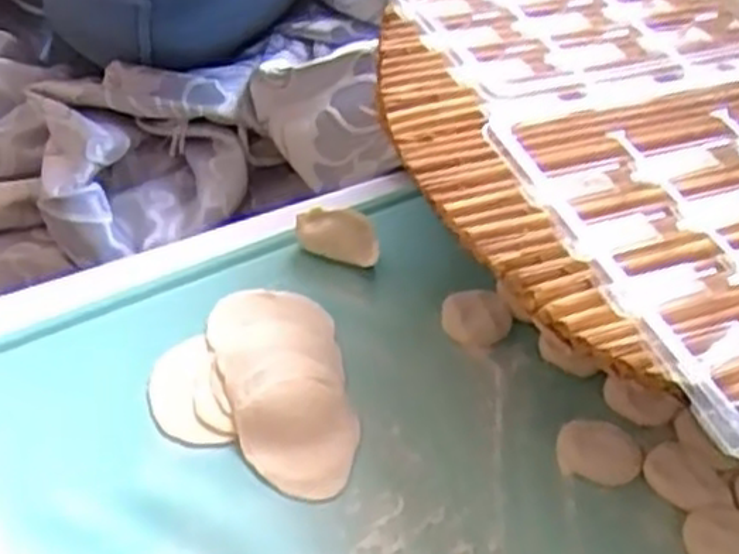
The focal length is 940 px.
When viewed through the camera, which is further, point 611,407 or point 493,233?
point 611,407

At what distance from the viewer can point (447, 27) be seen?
0.543m

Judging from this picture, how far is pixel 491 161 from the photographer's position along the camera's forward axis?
465 millimetres

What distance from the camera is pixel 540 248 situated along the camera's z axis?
0.423 m

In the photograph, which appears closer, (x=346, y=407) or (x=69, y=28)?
(x=346, y=407)

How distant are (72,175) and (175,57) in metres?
0.152

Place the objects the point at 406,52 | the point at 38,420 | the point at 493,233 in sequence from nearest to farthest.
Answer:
the point at 493,233, the point at 38,420, the point at 406,52

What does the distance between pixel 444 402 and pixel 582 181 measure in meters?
0.138

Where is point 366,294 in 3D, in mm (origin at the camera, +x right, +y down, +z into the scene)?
(-2, 10, 559)

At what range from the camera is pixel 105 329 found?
0.519m

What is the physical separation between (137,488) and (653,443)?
0.861 feet

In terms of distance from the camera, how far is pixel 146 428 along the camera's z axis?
0.475m

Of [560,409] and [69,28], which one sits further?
[69,28]

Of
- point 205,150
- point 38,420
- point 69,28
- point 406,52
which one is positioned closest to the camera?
point 38,420

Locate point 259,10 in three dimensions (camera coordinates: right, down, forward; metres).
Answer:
(-0.090, -0.217, 0.759)

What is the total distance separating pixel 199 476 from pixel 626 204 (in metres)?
0.243

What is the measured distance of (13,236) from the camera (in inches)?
28.28

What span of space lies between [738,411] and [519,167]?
0.163 m

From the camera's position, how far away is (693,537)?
1.509 ft

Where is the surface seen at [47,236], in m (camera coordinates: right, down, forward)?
(-0.252, -0.031, 0.729)

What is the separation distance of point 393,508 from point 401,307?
128mm

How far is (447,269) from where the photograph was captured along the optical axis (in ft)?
1.849

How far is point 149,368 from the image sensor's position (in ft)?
1.637
